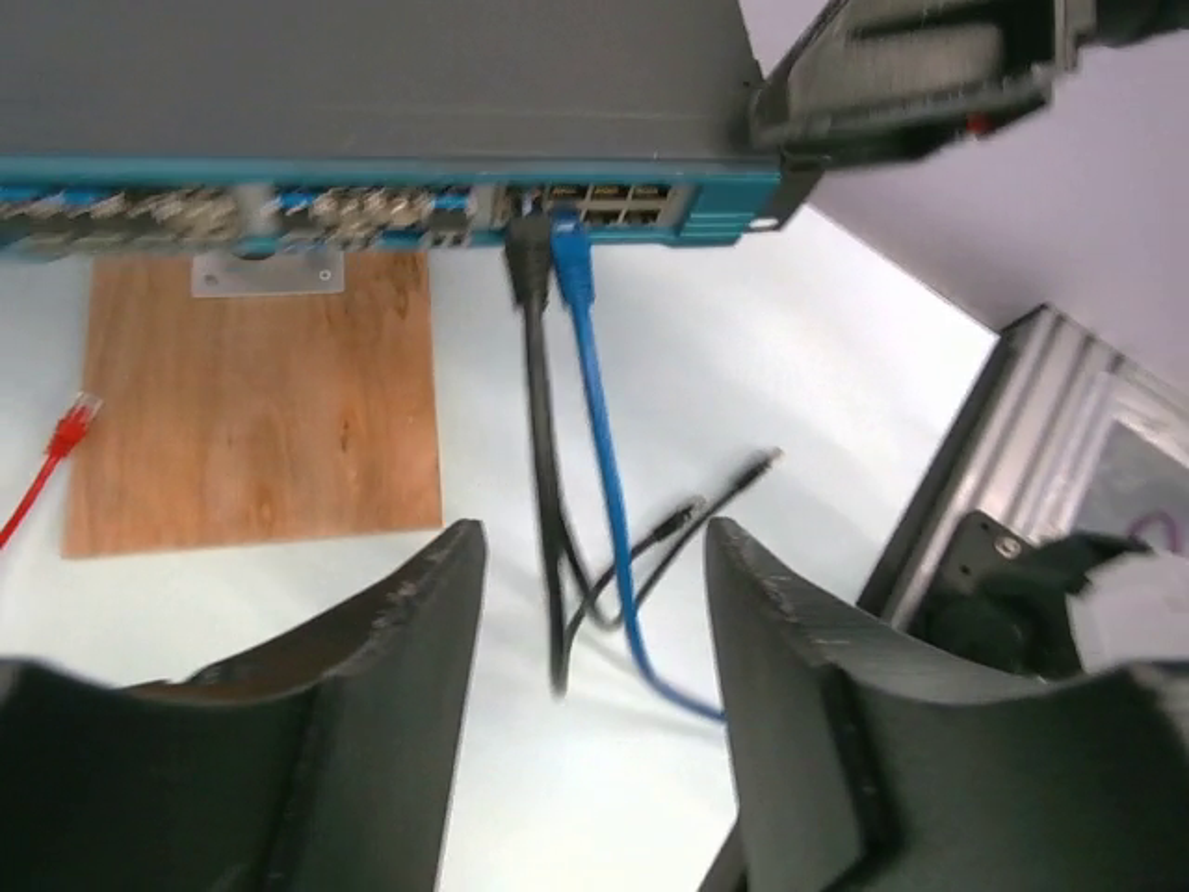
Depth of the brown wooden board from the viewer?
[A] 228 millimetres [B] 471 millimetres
[B] 471 millimetres
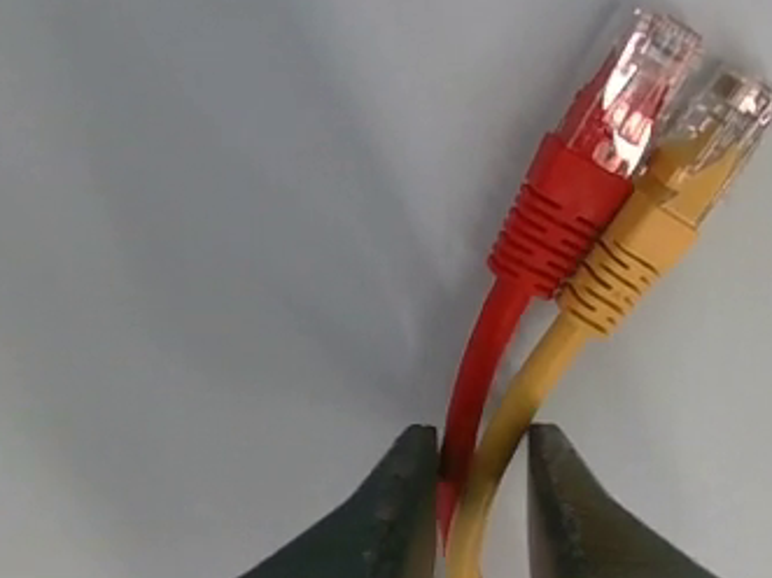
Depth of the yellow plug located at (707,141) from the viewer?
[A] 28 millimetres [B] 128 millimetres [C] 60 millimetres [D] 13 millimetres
[B] 128 millimetres
